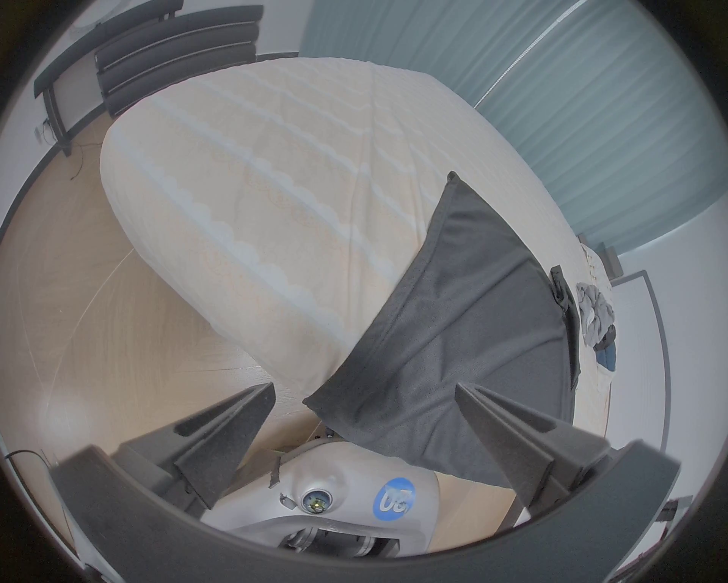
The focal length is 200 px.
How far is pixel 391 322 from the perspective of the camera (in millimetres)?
163

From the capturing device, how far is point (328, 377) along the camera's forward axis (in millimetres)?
147

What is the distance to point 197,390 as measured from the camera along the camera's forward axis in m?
0.38

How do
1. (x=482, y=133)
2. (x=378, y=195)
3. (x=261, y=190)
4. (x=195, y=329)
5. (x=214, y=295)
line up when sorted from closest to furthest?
1. (x=214, y=295)
2. (x=261, y=190)
3. (x=378, y=195)
4. (x=195, y=329)
5. (x=482, y=133)

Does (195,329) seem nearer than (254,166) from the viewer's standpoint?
No

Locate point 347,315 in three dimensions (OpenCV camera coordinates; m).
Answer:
(-0.012, 0.020, 0.154)

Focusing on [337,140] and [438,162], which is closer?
[337,140]

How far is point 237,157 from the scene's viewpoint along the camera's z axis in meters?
0.15

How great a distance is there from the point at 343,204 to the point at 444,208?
0.14 m

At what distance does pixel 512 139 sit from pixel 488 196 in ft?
4.41

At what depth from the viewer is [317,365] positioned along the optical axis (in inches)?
5.73

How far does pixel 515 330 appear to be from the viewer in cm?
23.4

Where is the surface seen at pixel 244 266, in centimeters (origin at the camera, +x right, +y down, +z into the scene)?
(-9.1, -1.9, 13.7)

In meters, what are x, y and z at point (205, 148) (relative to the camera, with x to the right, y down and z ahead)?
(-0.161, -0.146, 0.139)

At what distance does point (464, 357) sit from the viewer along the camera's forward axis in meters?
0.18

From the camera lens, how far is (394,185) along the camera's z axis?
21.8 centimetres

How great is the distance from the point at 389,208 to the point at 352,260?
0.08m

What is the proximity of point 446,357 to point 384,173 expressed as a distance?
21.8 cm

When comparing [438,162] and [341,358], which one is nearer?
[341,358]

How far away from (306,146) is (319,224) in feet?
0.36

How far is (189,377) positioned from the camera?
377mm

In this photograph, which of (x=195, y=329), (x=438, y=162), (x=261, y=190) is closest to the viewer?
(x=261, y=190)

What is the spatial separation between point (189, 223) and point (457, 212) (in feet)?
1.02
